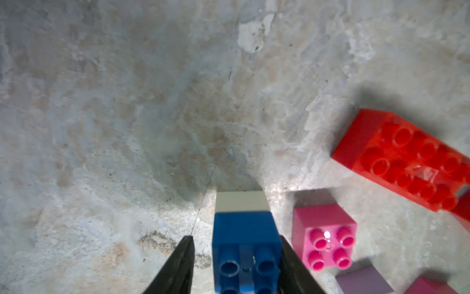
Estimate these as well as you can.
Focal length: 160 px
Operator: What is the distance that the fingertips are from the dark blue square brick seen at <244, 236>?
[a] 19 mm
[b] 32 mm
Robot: a
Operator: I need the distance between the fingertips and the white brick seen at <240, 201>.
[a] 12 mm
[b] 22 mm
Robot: b
